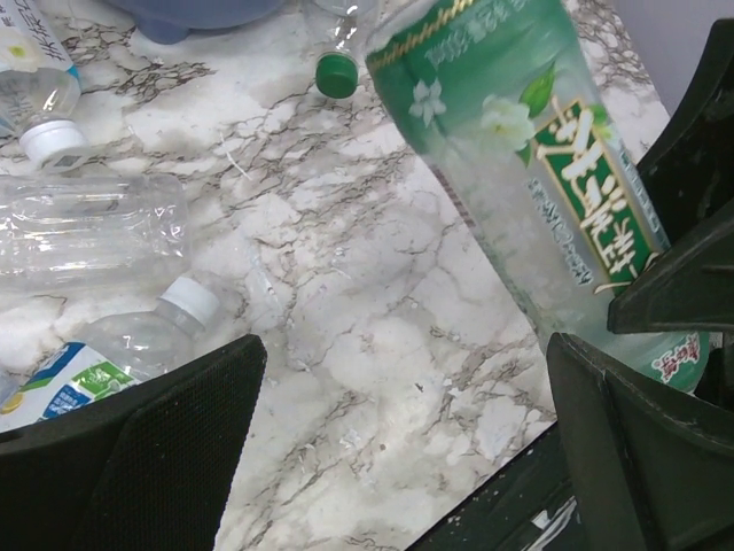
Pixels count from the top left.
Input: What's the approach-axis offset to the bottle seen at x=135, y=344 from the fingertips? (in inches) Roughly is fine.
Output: 2
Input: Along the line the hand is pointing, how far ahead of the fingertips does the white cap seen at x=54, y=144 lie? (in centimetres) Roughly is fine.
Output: 15
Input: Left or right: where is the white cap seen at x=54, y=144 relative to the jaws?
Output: left
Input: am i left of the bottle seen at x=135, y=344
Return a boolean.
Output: false
